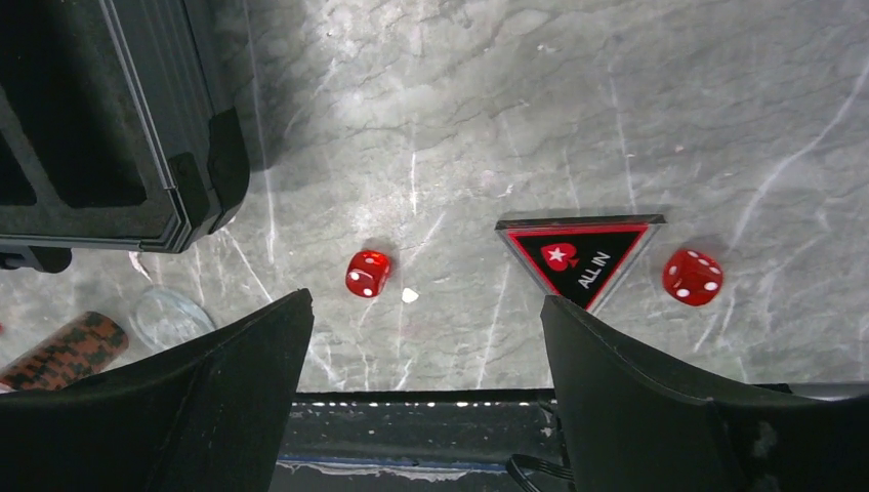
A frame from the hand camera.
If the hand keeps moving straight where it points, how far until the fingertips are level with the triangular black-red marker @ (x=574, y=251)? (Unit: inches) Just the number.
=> 1.7
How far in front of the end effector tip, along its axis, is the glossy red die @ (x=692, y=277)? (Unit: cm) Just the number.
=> 2.6
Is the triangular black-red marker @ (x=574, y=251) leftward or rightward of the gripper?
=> right
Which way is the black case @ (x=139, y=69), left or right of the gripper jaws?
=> left
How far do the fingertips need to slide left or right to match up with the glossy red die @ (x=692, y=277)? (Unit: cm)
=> right 10.9
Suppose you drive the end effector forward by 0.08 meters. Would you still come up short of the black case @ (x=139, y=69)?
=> No.
